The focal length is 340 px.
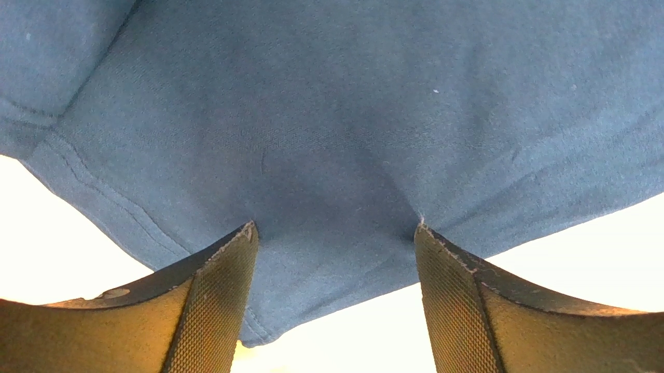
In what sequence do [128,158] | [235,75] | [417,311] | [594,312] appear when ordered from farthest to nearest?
[417,311] > [128,158] > [235,75] > [594,312]

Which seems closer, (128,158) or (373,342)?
(128,158)

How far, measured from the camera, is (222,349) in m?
0.10

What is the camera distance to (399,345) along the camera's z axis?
8.03 inches

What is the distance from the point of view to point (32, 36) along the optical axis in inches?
4.03

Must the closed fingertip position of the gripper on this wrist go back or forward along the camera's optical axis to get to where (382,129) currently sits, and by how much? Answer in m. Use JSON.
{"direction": "back", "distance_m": 0.024}

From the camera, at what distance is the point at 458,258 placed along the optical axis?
103mm

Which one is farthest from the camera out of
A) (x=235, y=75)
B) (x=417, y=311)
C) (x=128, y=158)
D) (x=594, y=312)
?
(x=417, y=311)

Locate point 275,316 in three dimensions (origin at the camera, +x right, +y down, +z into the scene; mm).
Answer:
(-34, 71, 188)

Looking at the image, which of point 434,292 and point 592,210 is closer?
point 434,292

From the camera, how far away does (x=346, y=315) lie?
188 mm

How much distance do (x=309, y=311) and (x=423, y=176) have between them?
10.0cm

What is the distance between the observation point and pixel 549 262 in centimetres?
16.1

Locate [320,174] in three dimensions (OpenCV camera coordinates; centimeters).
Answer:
(-0.7, -0.6, 13.7)

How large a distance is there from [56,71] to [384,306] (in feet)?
0.57

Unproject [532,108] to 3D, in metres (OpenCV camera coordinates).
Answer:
(0.069, -0.029, 0.118)

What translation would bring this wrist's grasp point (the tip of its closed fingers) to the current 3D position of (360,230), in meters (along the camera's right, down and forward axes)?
(0.011, -0.001, 0.004)

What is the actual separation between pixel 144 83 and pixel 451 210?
0.423 feet

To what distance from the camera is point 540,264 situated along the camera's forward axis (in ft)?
0.53

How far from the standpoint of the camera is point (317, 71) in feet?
0.37

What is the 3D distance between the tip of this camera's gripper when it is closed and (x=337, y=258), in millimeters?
19

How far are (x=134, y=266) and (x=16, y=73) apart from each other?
0.10 m

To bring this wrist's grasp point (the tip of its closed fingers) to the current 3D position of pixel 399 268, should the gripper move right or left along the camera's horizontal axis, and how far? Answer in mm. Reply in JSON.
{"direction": "right", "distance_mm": 31}

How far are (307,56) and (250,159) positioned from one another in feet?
0.15

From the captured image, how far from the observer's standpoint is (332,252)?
0.524ft

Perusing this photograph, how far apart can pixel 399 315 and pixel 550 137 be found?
0.12 metres

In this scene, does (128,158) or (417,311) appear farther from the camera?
(417,311)
